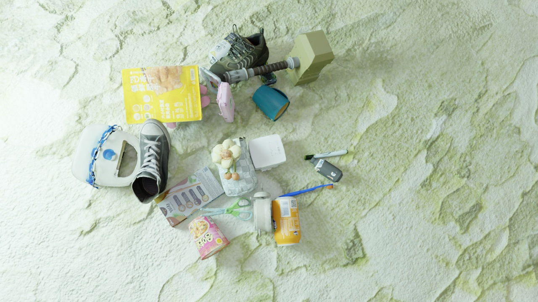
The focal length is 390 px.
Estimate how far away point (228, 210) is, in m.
1.141
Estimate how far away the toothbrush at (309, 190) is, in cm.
122.4
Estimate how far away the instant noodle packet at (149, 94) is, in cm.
113.0
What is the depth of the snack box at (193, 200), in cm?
117.6
